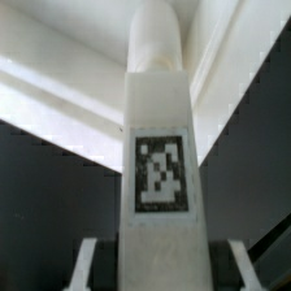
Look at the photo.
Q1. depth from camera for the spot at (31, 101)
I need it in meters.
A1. approximately 0.123 m

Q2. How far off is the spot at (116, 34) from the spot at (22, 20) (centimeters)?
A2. approximately 5.6 cm

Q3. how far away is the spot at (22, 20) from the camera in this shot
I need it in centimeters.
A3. approximately 12.5 cm

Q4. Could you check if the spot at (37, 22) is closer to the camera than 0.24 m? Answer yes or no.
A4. yes

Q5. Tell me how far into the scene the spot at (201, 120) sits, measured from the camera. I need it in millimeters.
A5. approximately 131 mm

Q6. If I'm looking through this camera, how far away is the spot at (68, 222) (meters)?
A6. approximately 0.252 m

